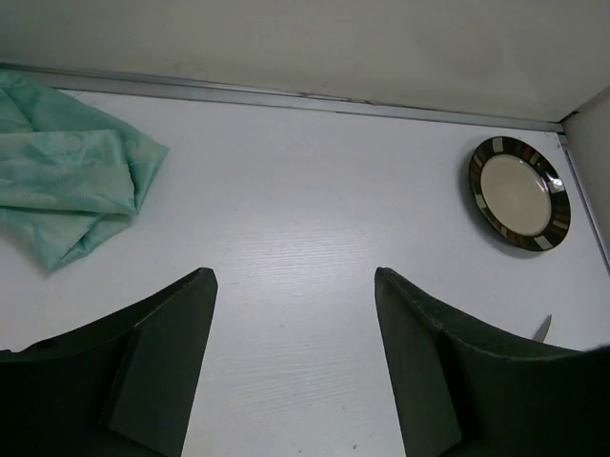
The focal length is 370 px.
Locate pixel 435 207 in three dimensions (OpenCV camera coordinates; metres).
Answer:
(0.209, -0.044, 0.611)

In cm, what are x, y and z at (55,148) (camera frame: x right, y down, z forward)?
(-28.6, -9.7, 41.8)

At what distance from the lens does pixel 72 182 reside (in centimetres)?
41.6

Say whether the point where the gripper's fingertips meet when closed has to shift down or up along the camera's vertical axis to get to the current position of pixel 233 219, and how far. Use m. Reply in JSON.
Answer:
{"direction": "up", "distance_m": 0.035}

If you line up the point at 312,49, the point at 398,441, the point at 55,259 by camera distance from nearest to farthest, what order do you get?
the point at 55,259 → the point at 398,441 → the point at 312,49

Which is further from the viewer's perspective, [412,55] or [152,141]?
[412,55]

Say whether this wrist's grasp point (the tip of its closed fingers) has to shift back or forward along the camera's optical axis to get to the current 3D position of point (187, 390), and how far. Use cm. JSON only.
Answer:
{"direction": "back", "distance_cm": 3.5}

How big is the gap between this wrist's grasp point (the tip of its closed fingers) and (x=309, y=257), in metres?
0.364

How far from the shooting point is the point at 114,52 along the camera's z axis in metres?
0.482

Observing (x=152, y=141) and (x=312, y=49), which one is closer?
(x=152, y=141)

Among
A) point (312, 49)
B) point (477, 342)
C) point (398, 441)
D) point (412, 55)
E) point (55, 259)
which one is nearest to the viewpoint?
point (477, 342)

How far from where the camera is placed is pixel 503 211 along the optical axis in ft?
2.139

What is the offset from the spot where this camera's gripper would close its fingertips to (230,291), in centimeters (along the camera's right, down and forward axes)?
(-9.1, 5.6, 31.6)

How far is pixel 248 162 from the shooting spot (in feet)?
1.756

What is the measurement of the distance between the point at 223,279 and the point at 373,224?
0.773 ft

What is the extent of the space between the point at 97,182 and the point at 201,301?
0.370 meters

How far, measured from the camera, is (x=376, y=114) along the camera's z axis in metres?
0.643

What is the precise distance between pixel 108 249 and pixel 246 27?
1.078 feet

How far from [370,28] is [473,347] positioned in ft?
1.750

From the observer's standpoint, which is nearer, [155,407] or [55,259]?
[155,407]

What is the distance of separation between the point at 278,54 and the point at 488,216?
1.372ft

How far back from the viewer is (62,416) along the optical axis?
60 millimetres

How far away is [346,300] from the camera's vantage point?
20.04 inches

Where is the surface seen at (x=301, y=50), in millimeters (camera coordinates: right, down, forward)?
(-9, -261, 528)

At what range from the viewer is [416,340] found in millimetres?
92

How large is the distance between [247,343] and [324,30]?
0.420 metres

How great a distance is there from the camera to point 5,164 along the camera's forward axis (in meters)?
0.395
